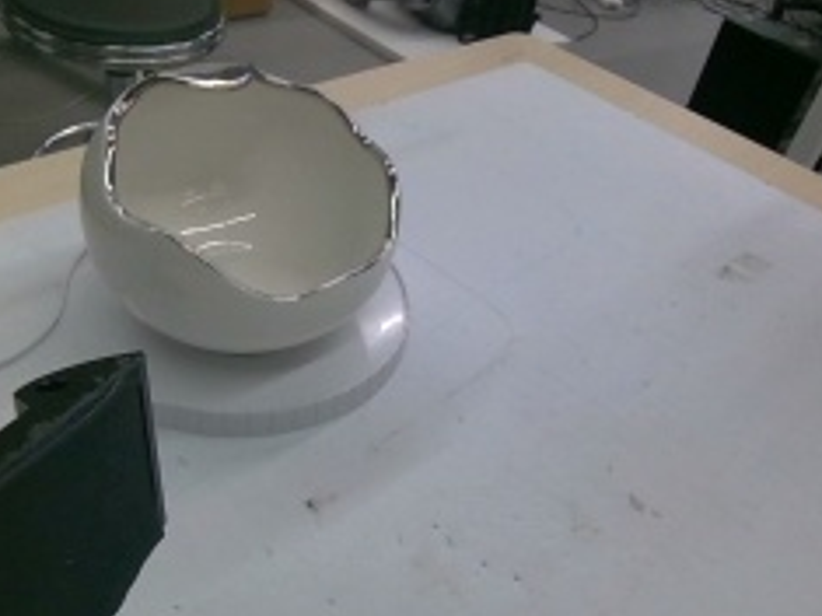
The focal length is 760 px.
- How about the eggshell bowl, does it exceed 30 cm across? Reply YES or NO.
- NO
